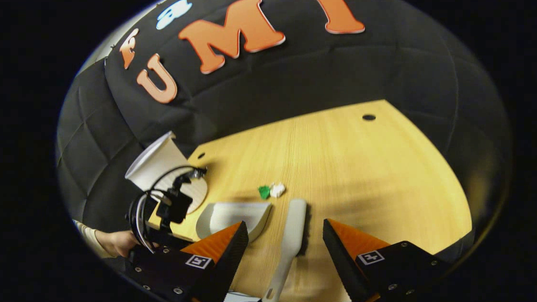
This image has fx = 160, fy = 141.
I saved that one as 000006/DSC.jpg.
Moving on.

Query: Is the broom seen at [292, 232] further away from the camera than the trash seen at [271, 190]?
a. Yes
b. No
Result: b.
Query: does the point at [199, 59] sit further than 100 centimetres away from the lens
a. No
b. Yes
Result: a.
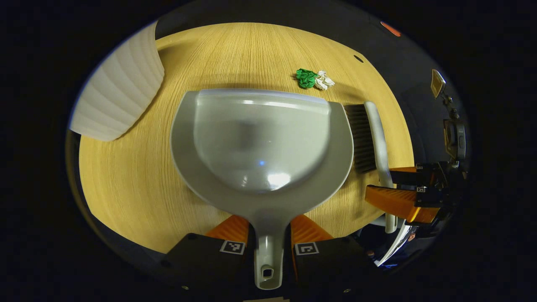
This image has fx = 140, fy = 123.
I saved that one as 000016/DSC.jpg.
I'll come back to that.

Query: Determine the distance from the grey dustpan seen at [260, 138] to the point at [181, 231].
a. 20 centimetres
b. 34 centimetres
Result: a.
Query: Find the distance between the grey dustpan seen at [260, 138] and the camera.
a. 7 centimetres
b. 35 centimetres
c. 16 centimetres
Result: c.
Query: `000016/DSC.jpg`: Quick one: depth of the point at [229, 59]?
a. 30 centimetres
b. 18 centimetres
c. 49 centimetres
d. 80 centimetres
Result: b.
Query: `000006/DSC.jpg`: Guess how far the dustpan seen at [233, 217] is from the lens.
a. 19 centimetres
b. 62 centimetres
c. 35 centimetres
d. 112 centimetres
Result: c.
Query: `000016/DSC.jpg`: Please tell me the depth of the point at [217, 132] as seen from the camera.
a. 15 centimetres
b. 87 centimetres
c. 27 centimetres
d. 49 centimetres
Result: a.
